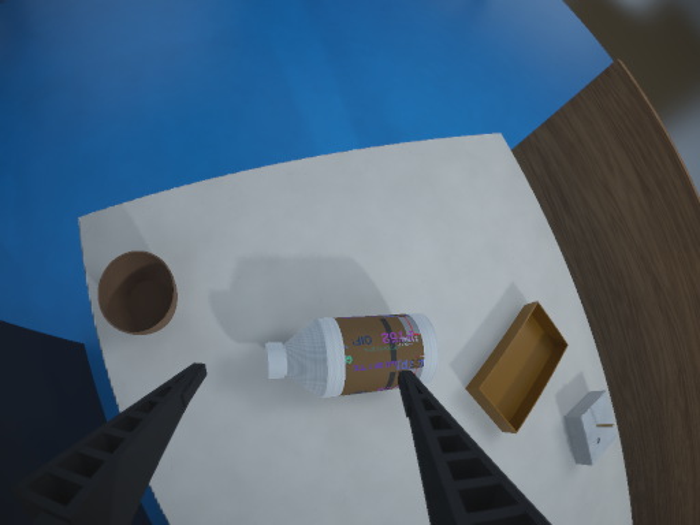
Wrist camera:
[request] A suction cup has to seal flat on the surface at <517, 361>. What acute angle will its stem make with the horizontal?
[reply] 90 degrees
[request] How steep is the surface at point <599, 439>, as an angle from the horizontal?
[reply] 0 degrees
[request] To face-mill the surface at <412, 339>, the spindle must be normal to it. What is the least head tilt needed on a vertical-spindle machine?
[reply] 13 degrees
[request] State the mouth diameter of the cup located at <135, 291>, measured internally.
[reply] 0.064 m
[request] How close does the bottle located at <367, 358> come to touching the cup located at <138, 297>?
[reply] 0.080 m
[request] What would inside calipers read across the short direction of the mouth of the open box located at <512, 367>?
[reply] 0.076 m
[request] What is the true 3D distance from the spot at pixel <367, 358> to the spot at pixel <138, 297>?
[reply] 0.213 m
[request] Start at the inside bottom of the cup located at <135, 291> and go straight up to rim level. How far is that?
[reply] 0.053 m
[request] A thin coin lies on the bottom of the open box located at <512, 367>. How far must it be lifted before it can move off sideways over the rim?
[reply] 0.023 m
